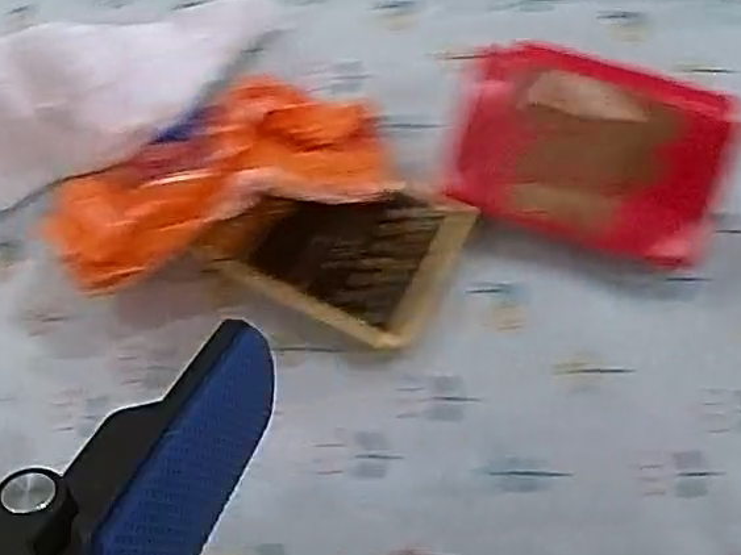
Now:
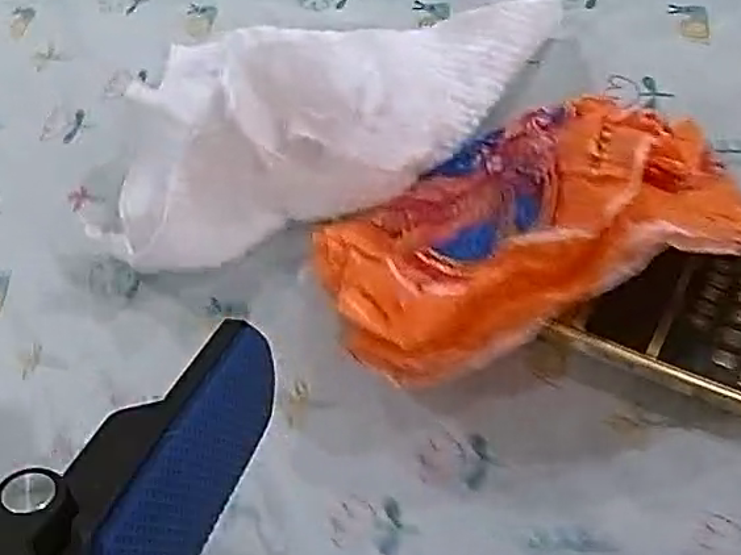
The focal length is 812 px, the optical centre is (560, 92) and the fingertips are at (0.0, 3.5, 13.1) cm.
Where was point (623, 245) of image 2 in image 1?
[229, 187]
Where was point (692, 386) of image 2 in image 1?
[330, 317]
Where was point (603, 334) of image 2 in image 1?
[265, 270]
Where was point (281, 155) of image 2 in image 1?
[41, 122]
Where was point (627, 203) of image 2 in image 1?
[236, 153]
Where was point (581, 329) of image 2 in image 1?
[244, 265]
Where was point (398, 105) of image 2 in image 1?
[124, 83]
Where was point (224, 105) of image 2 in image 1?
out of view
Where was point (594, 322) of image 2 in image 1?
[256, 260]
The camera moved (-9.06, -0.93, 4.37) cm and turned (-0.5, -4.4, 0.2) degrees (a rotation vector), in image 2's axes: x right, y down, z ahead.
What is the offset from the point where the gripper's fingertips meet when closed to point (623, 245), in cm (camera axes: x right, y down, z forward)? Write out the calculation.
Same point in image 1: (229, 187)
Lens distortion: too large to triangulate
Estimated depth ≈ 18.1 cm
Right of the camera = (x - centre x) × depth / focal length = (623 - 560) × 18.1 / 812 = 1.4 cm
Down from the camera = (y - centre y) × depth / focal length = (245 - 92) × 18.1 / 812 = 3.4 cm
From the fingertips = (right, down, depth) - fingertips = (1.4, 3.4, 18.1) - (0.0, 3.5, 13.1) = (1.4, -0.1, 5.0) cm
Between the fingers? no
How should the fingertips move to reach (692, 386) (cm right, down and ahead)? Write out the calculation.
Same point in image 1: (330, 317)
Lens distortion: too large to triangulate
Estimated depth ≈ 20.5 cm
Right of the camera ≈ 3.5 cm
Down from the camera ≈ 7.9 cm
From the fingertips = (right, down, depth) - fingertips = (3.5, 7.9, 20.5) - (0.0, 3.5, 13.1) = (3.5, 4.4, 7.4) cm
Between the fingers? no
